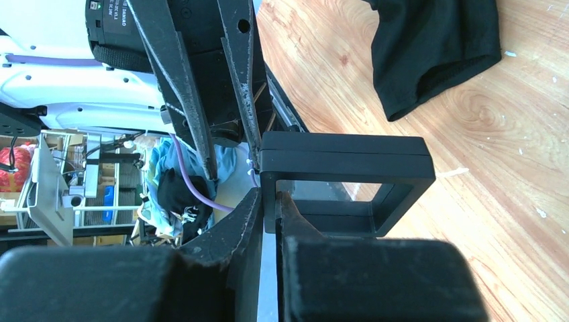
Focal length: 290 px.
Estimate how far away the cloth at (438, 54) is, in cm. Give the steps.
Real span ≈ 12.2 cm
Edge pixels: (373, 61), (499, 49)
Span in the image = √((499 − 373)² + (61 − 49)²) = 127 px
Distance = focal length × real span ÷ span in the image = 290 × 12.2 ÷ 127 = 27.9 cm
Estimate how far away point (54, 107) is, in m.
0.354
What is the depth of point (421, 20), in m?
0.280
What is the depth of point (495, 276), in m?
0.225
